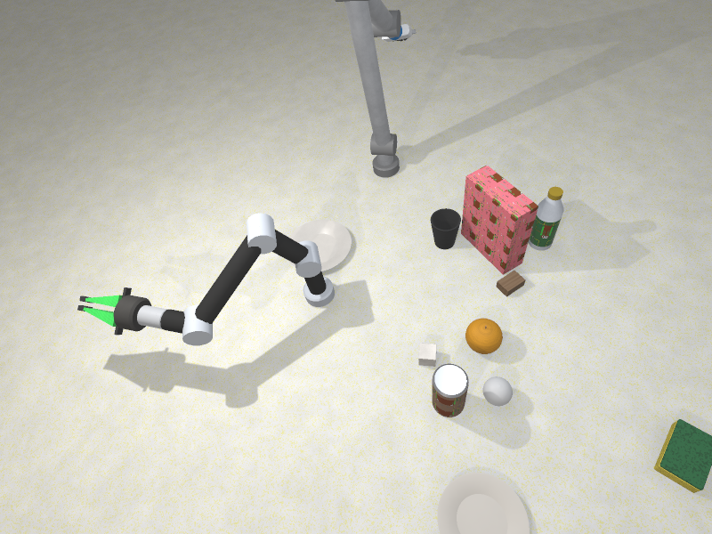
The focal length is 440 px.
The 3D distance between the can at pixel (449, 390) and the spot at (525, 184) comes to 698 mm.
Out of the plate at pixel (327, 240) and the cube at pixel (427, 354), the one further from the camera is the plate.
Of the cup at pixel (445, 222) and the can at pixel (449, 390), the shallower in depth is the can.
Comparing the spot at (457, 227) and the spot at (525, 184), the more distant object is the spot at (525, 184).
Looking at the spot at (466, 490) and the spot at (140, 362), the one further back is the spot at (140, 362).
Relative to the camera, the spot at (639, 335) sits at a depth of 936 mm.
